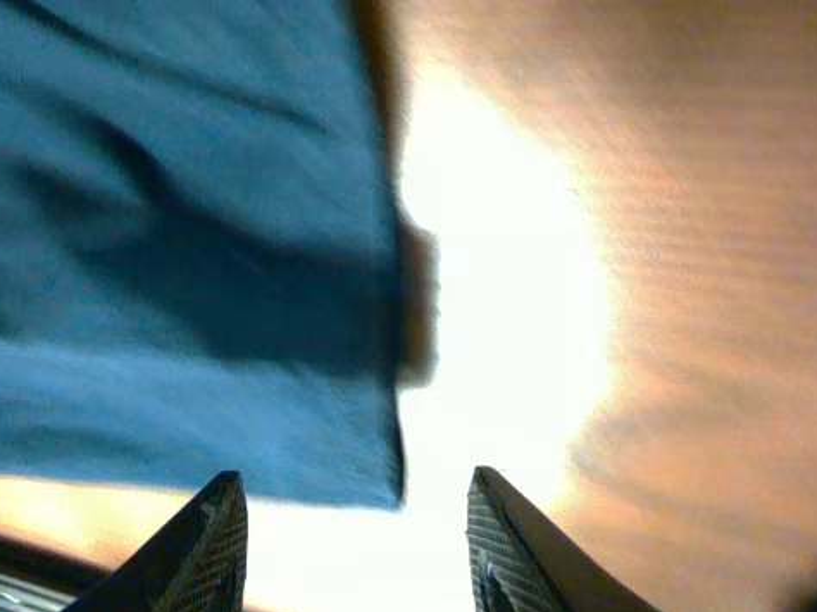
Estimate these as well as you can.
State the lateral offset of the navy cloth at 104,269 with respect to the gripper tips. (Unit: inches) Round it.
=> Left: 4 in
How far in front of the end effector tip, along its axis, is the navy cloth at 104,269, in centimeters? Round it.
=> 12 cm
